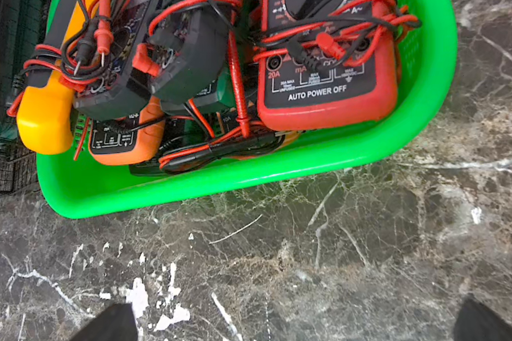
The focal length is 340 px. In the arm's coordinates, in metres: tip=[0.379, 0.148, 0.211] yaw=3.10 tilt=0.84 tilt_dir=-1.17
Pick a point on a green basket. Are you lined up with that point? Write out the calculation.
Green basket: pixel (427, 51)
Going straight down, the gripper lands at: (402, 265)
Error right in the image ≈ 0.037 m
Error up in the image ≈ 0.116 m
Image right, in the arm's axes = (cos(yaw), sin(yaw)) = (cos(3.10), sin(3.10)) = (-0.999, 0.042)
Image up, in the arm's axes = (-sin(yaw), cos(yaw)) = (-0.042, -0.999)
Move = error right × image right + error up × image up = 0.037 × (-0.999, 0.042) + 0.116 × (-0.042, -0.999) = (-0.042, -0.114) m
Goal = tip + move = (0.379, 0.148) + (-0.042, -0.114) = (0.337, 0.034) m
Length of the move = √((-0.042)² + (-0.114)²) = 0.121 m
Lined up (within 0.02 m)? 0.121 ≥ 0.02, so no
